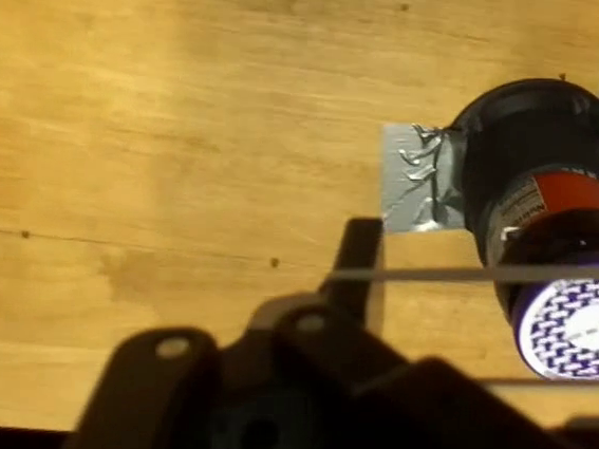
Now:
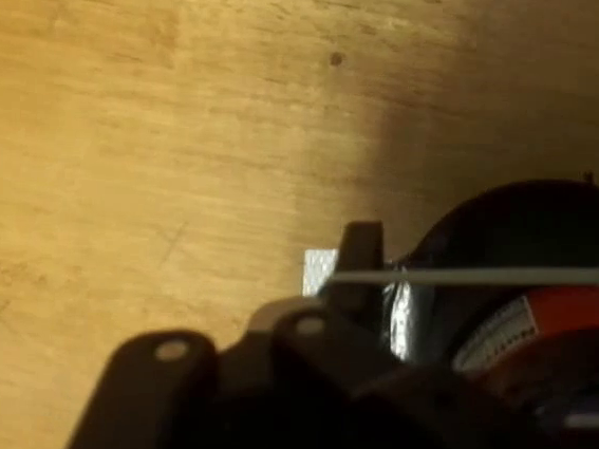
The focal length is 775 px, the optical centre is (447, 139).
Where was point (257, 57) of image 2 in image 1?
[351, 7]
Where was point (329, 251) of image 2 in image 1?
[398, 125]
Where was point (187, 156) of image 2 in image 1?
[306, 70]
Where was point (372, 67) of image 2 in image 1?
[428, 12]
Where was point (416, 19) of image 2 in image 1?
out of view
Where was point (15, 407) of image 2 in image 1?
[201, 220]
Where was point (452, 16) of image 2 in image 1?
out of view
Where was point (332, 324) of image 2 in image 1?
on the gripper
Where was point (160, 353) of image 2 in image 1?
on the gripper
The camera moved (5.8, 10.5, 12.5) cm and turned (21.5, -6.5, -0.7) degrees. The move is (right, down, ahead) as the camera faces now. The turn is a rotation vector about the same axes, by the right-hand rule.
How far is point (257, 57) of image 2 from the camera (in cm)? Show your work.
Same point in image 1: (351, 7)
Lens distortion: small
Corrected for the turn = (351, 7) rotated by (-21.5, 6.5, 0.7) degrees = (440, 301)
Disparity in y = 301 - 57 = 244 px
Pixels from centre = 301 - 139 = 162 px
Depth = (focal length × move down - pixels from centre × move ahead) / disparity = (775 × 10.5 - 162 × 12.5) / 244 = (8137.5 - 2025) / 244 = 6112.5 / 244 = 25.1 cm
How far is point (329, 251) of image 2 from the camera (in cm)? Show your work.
Same point in image 1: (398, 125)
Lens distortion: small
Corrected for the turn = (398, 125) rotated by (-21.5, 6.5, 0.7) degrees = (485, 428)
Disparity in y = 428 - 251 = 177 px
Pixels from centre = 428 - 139 = 289 px
Depth = (focal length × move down - pixels from centre × move ahead) / disparity = (775 × 10.5 - 289 × 12.5) / 177 = (8137.5 - 3612.5) / 177 = 4525 / 177 = 25.6 cm
